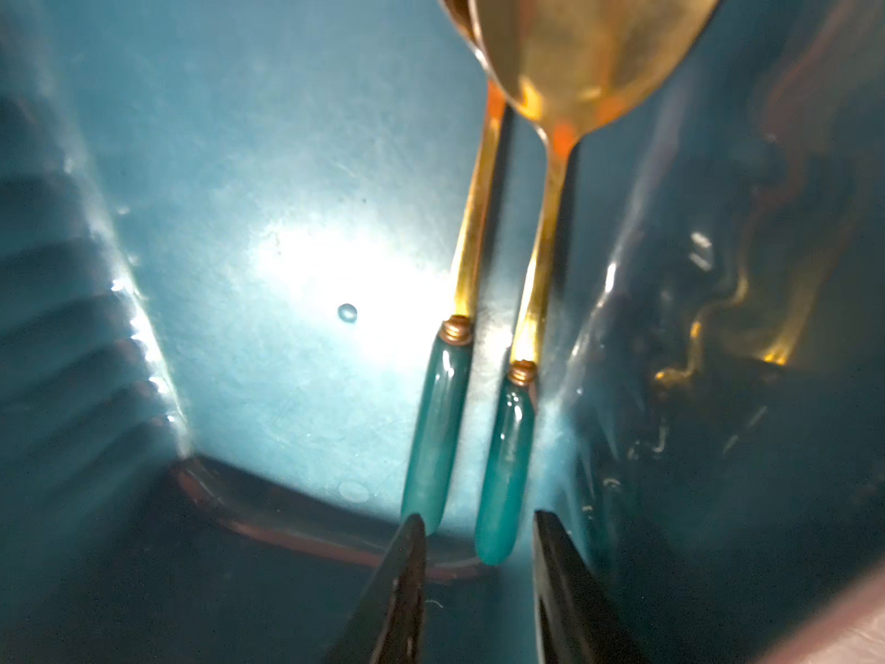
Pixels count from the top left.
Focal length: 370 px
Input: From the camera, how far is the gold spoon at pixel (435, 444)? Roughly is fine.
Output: The depth is 5 inches.
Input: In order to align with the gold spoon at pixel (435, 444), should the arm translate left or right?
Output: Left, judging by the image.
